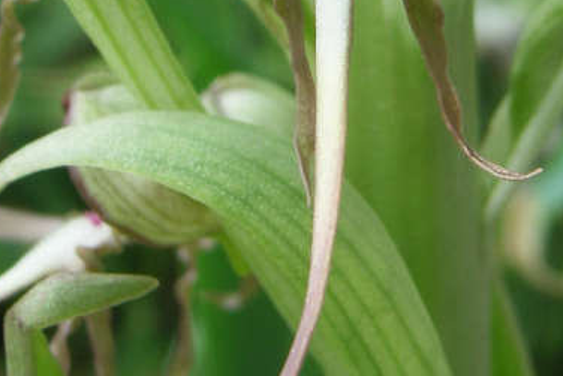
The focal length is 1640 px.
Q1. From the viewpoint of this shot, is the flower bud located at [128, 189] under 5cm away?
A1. No.

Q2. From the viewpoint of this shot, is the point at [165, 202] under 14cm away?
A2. Yes.

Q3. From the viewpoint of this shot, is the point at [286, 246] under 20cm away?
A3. Yes.

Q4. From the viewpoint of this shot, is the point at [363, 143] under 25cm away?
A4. Yes.

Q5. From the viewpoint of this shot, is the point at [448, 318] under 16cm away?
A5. Yes.

